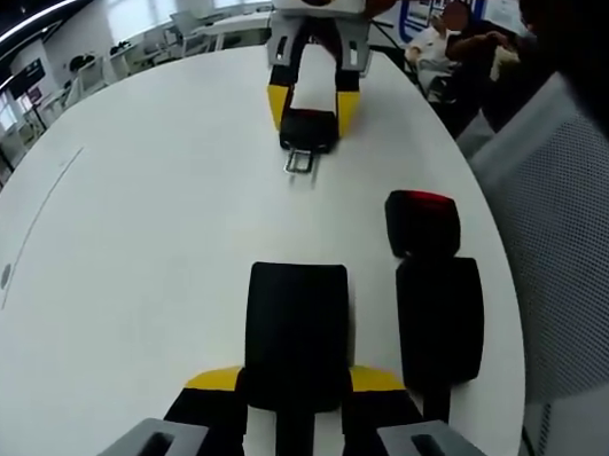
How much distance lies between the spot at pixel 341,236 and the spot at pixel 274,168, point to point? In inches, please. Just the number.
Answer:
3.3
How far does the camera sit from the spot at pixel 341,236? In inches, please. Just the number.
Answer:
6.6
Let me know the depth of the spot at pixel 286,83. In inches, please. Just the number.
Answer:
8.3
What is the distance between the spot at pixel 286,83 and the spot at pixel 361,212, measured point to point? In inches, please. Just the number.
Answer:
5.9
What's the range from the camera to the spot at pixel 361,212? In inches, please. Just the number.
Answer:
7.1
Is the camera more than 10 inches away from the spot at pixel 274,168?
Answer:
No
